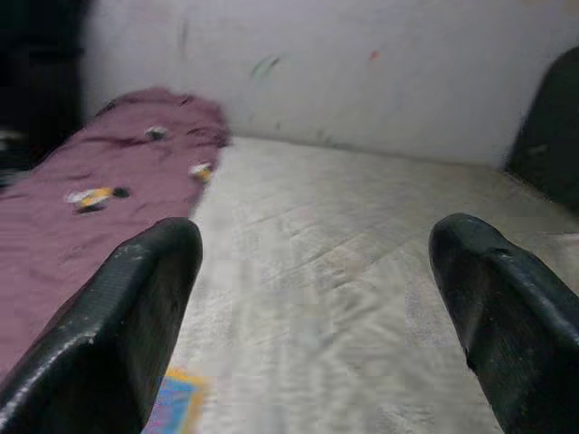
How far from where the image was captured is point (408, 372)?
1.958ft

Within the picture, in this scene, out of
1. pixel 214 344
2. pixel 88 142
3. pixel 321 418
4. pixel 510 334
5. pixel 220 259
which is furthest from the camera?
pixel 88 142

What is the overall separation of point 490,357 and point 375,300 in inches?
27.20

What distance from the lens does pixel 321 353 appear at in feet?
1.981

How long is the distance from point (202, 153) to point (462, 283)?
46.46 inches

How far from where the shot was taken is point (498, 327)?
7.2 cm

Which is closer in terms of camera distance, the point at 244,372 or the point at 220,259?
the point at 244,372

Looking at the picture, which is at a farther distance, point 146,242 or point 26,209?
point 26,209

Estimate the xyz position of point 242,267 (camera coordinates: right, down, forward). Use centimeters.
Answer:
(-10.2, 10.1, 76.7)

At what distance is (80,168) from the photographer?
3.201 feet

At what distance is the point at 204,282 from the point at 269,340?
0.184m

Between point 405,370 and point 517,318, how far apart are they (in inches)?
23.47

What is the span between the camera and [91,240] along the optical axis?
737mm

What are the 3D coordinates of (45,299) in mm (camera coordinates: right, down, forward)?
(-391, 128, 581)

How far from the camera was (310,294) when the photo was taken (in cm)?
72.6

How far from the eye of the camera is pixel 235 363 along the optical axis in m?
0.562

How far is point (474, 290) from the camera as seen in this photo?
80 mm

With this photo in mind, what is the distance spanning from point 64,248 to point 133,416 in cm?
75.7

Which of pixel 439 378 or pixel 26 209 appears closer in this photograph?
pixel 439 378

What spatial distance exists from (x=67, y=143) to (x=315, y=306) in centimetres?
89.6

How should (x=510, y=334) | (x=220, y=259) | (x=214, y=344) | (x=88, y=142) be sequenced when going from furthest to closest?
(x=88, y=142) > (x=220, y=259) > (x=214, y=344) > (x=510, y=334)

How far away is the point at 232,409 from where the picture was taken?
0.498 meters

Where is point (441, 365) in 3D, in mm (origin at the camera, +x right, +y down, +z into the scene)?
(254, 248, 619)
